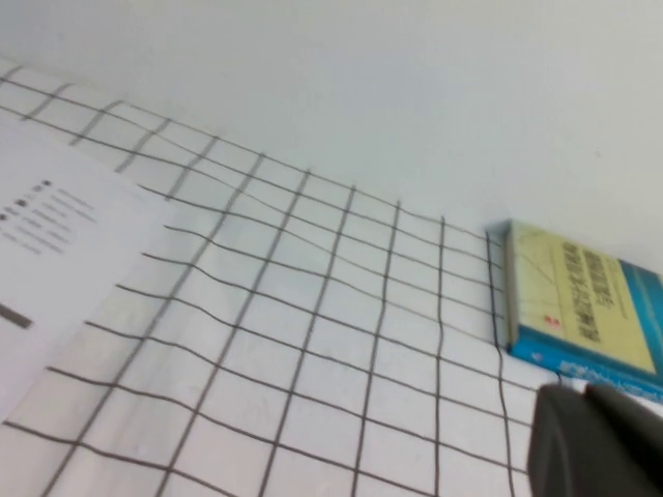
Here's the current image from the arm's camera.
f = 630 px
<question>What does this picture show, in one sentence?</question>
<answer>A white surface with a dark grid pattern holds a printed sheet of paper on the left and a yellow and blue book on the right, with part of a dark gripper in the lower right corner.</answer>
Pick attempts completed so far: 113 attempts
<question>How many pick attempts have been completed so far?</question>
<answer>So far, 113 attempts have been completed.</answer>
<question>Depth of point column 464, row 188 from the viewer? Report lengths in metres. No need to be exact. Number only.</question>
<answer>0.61</answer>
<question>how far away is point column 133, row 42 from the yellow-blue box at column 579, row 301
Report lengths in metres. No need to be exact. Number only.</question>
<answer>0.46</answer>
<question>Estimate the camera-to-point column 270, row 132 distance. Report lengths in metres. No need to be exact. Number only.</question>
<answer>0.60</answer>
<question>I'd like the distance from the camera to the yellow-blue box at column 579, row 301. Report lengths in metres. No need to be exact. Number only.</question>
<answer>0.53</answer>
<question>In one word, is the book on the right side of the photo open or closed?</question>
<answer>Closed</answer>
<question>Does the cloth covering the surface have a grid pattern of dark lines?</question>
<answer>Yes, it does.</answer>
